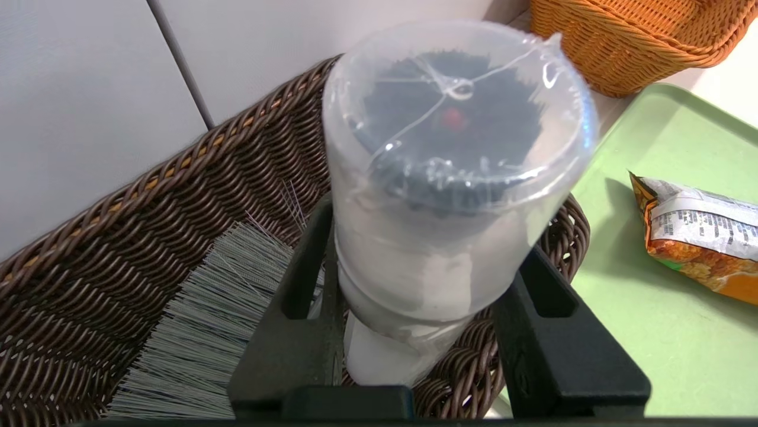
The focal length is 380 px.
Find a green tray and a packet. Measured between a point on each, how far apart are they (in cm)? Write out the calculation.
Green tray: pixel (685, 330), depth ~ 28.6 cm
Packet: pixel (701, 224), depth ~ 26.8 cm
Difference across the image ~ 8.0 cm
Depth difference = 28.6 - 26.8 = 1.8 cm
Straight-line distance = sqrt(difference across the image**2 + depth difference**2) = sqrt(8.0**2 + 1.8**2) = 8.2 cm
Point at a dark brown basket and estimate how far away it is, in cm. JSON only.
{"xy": [90, 282], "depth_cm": 19.9}
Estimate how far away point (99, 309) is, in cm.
21.2
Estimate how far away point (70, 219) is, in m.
0.186
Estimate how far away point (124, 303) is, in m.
0.222
